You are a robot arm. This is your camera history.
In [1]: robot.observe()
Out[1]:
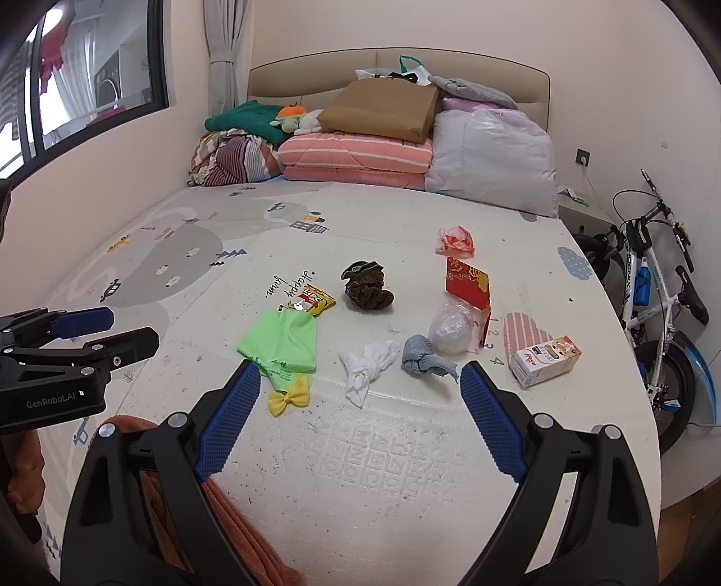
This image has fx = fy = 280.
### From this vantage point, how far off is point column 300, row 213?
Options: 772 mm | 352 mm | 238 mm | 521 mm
772 mm

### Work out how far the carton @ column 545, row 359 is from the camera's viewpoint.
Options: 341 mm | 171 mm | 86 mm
341 mm

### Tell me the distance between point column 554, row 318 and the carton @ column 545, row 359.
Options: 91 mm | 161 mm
161 mm

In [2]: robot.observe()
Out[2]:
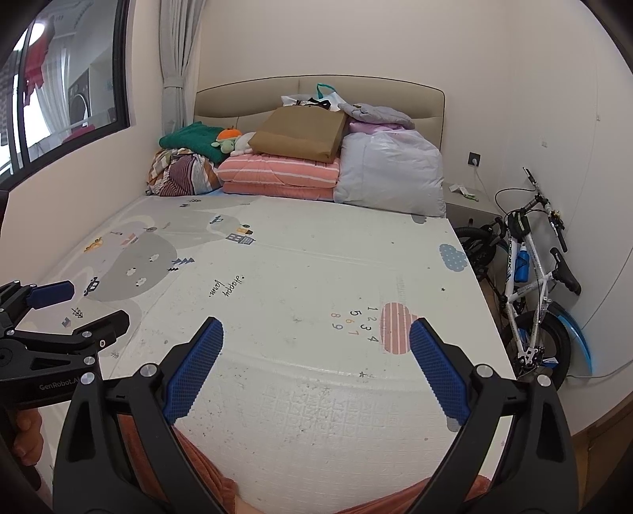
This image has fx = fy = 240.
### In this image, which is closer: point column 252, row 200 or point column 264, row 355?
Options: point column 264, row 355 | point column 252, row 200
point column 264, row 355

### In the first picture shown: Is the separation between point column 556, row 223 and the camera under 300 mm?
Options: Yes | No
No

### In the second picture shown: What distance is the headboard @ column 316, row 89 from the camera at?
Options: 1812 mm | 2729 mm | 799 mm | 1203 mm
1203 mm

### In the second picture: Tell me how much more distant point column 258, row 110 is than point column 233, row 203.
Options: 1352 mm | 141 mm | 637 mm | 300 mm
300 mm

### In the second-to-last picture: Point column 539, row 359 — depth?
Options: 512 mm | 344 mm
344 mm

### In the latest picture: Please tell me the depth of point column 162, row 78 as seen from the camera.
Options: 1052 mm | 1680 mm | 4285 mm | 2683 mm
1052 mm

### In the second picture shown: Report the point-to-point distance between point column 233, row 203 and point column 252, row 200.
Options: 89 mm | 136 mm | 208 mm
89 mm

